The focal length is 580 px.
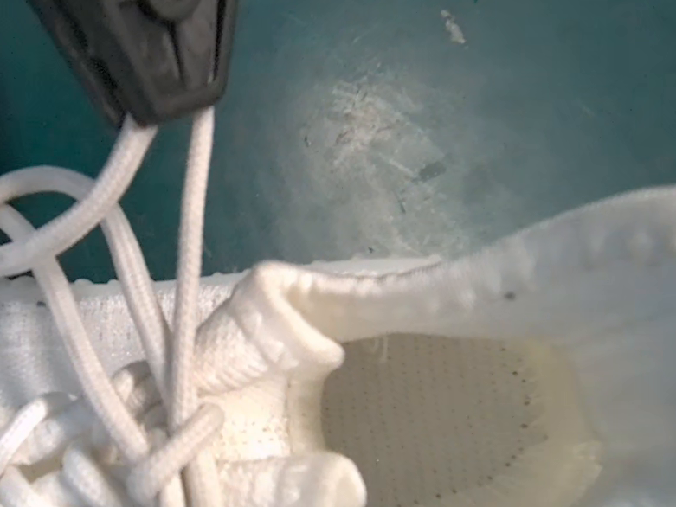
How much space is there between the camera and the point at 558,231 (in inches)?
3.91

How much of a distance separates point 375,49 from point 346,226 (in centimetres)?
5.4

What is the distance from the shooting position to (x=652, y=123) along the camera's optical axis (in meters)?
0.216

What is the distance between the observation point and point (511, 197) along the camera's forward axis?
198mm

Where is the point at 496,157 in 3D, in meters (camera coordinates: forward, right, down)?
(0.200, 0.043, -0.026)

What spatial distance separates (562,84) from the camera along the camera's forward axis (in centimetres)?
21.1

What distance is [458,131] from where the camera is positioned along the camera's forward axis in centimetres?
19.8

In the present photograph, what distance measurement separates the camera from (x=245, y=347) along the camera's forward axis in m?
0.113

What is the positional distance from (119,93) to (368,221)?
108mm

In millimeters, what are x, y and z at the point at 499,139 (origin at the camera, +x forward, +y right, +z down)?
(201, 44, -31)

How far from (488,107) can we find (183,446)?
14.4cm

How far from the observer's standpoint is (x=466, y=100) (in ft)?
0.660

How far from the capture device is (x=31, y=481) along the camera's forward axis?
0.103 meters

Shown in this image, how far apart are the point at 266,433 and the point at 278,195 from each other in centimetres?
7.7

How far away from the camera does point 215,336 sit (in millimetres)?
112

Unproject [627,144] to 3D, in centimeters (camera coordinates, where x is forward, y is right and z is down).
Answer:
(21.2, 8.0, -2.9)
